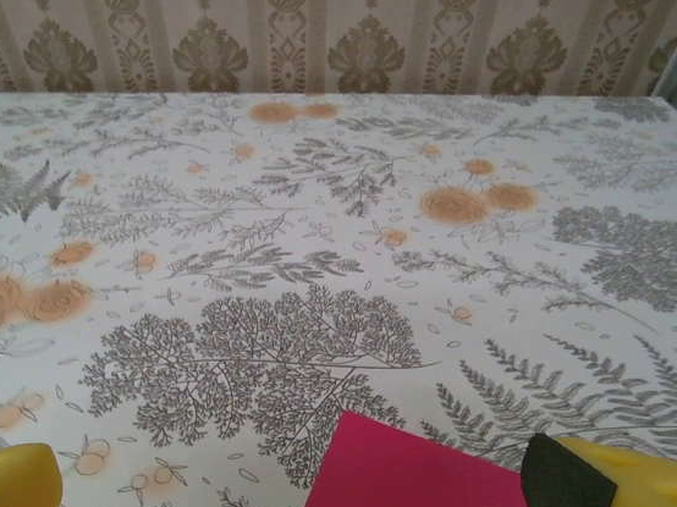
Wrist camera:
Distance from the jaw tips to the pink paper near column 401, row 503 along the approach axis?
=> I'd say 5.0 centimeters.
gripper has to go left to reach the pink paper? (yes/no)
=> No.
